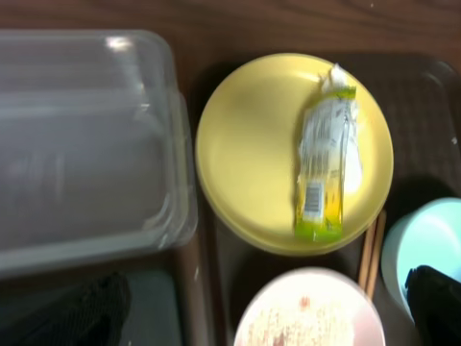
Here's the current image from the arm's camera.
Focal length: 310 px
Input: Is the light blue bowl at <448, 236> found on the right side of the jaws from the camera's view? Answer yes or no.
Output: yes
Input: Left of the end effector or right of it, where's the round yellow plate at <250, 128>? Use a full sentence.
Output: The round yellow plate at <250, 128> lies to the gripper's left.
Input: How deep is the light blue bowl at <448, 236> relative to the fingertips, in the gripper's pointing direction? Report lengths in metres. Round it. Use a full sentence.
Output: Looking down the gripper's axis, the fingertips are behind the light blue bowl at <448, 236> by 0.18 metres.
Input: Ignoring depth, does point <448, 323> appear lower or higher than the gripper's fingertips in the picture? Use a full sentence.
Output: In the picture, point <448, 323> appears lower than the gripper's fingertips.
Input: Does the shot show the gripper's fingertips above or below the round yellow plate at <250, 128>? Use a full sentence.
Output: In the shot, the gripper's fingertips are below the round yellow plate at <250, 128>.
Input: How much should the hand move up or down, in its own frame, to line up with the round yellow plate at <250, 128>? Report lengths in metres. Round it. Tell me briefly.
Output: Move 0.02 metres down.
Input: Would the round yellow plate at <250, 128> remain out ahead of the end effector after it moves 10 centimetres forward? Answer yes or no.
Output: yes
